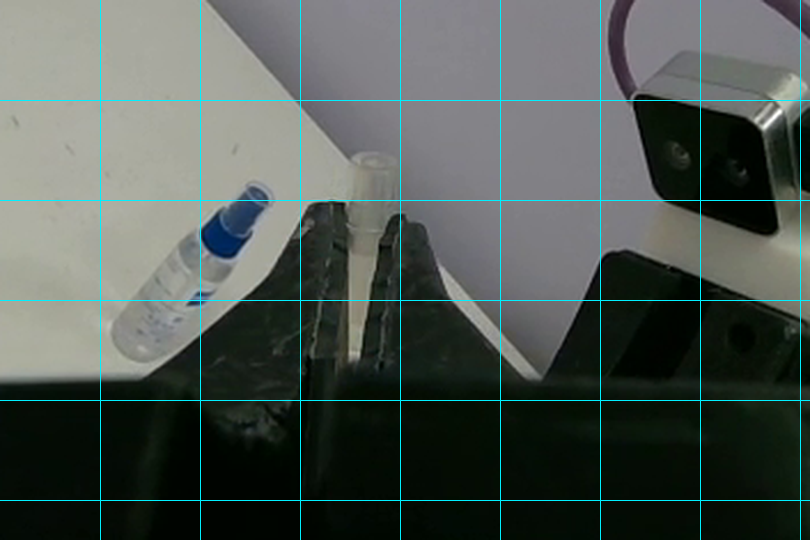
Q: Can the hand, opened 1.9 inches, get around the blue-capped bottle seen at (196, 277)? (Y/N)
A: Y.
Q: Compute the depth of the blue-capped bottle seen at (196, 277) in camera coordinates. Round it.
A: The camera sees the blue-capped bottle seen at (196, 277) at a depth of 18 inches.
